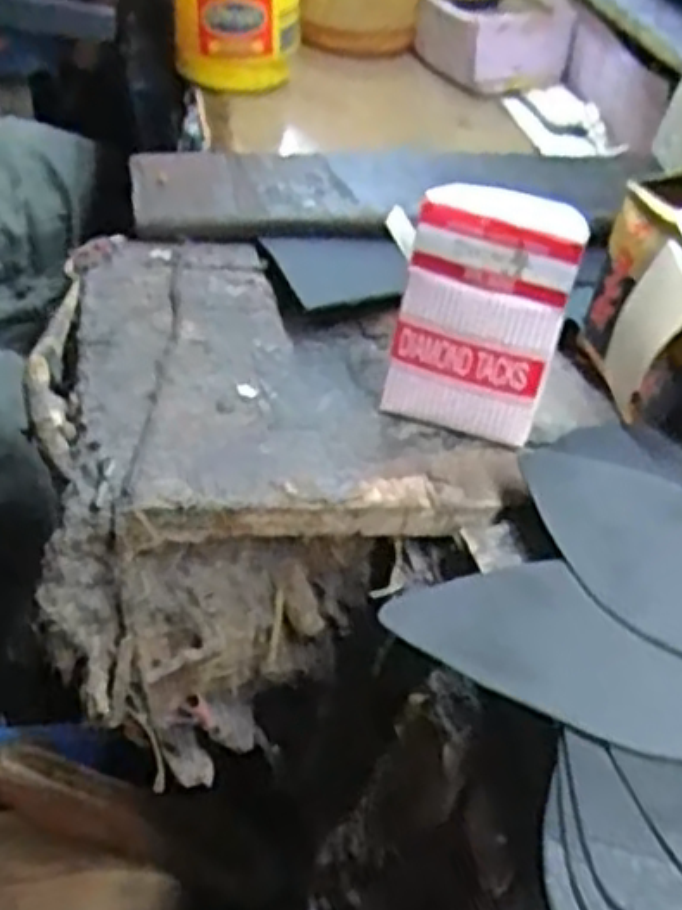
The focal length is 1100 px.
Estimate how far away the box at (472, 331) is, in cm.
51.7
